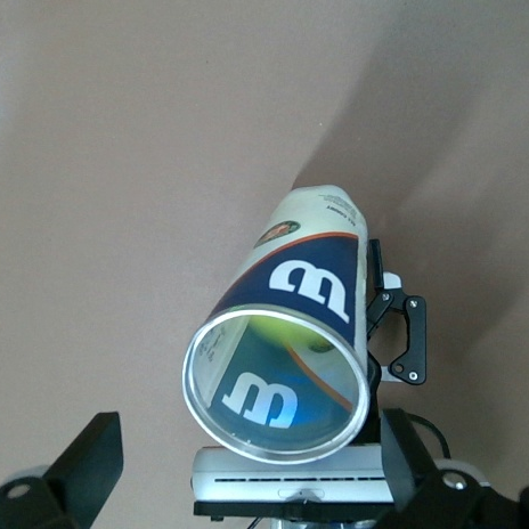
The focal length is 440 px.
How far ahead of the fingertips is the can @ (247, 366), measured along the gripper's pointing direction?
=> 35 millimeters.
